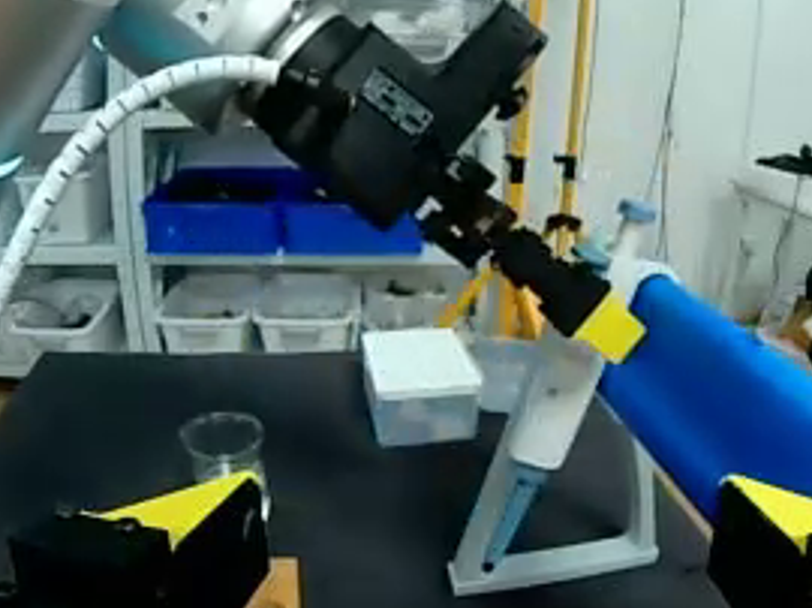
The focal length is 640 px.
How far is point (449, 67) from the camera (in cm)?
25.2
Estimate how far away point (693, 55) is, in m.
2.55
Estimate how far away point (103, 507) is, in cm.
44.4
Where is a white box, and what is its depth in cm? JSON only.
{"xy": [416, 371], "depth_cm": 61.4}
